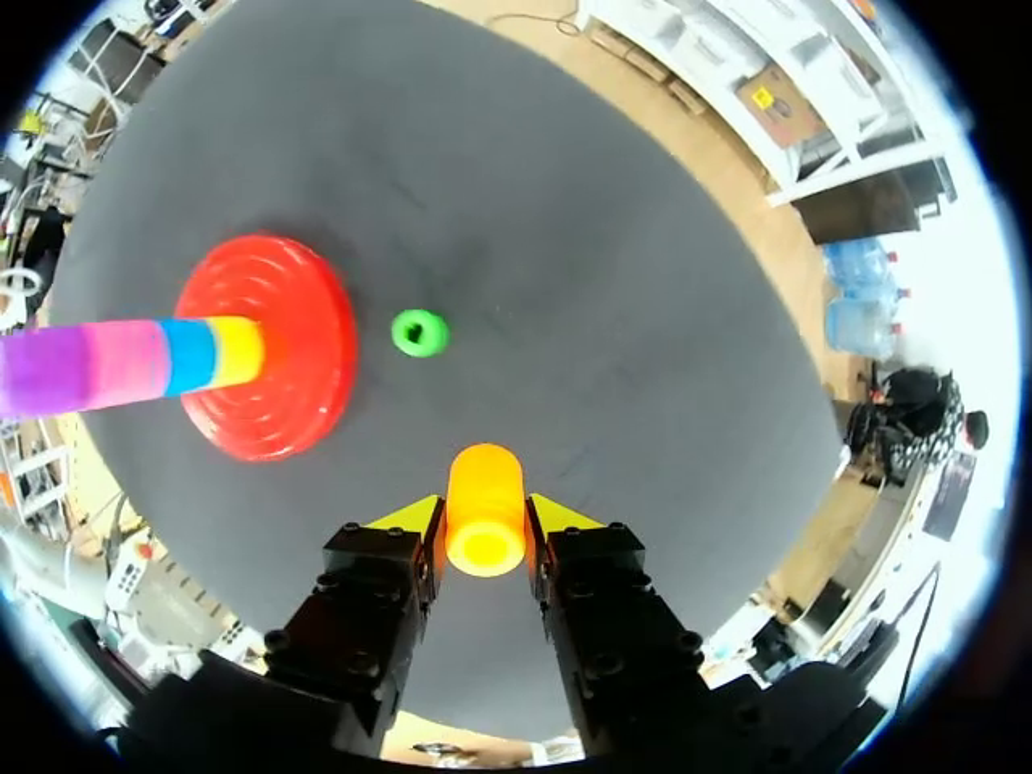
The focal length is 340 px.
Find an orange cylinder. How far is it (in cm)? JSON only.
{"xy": [486, 544], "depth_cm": 9.7}
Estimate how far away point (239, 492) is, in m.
0.23
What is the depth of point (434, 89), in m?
0.20
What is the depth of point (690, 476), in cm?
26.0
